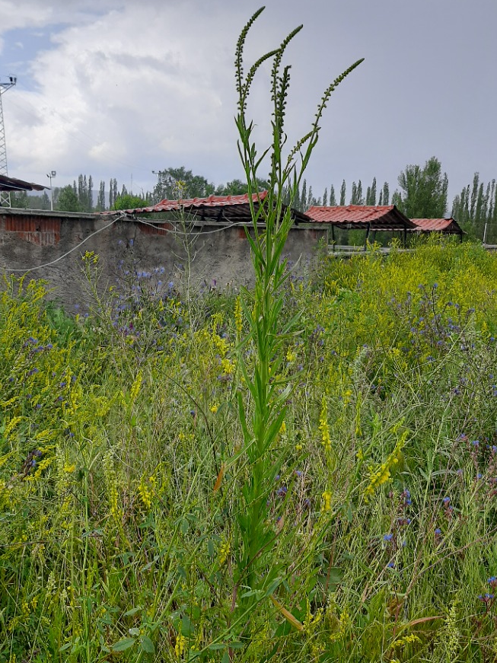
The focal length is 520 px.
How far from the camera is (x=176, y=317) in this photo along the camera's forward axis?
4.34 meters

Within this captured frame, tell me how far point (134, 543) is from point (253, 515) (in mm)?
795

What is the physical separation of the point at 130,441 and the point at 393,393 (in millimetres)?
1486

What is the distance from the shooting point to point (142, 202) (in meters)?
53.5

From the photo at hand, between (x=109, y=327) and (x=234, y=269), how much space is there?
11.4 feet

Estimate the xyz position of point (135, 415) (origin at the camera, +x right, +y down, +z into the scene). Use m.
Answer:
(-0.54, 0.40, 2.49)

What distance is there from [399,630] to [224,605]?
2.00 feet

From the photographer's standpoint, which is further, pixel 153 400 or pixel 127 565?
pixel 153 400

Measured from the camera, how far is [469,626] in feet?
5.59

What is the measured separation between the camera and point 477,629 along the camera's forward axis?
1.64m

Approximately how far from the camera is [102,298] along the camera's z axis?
206 inches

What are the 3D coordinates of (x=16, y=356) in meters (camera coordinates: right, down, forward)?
(-1.49, 0.16, 3.36)

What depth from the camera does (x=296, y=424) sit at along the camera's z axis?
2.61 meters

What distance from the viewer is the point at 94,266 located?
5.52 metres

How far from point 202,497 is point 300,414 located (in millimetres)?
1043

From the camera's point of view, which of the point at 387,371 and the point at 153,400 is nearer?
the point at 153,400

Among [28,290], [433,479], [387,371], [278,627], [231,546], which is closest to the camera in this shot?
[278,627]

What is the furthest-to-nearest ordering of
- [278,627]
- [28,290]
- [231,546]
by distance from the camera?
[28,290]
[231,546]
[278,627]

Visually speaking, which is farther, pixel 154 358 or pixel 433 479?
pixel 154 358

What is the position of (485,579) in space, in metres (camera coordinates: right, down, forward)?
(0.87, 0.91, 1.93)

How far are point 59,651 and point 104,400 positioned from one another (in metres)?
1.53

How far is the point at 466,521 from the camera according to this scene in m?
1.86

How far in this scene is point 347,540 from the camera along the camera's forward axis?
1905 millimetres
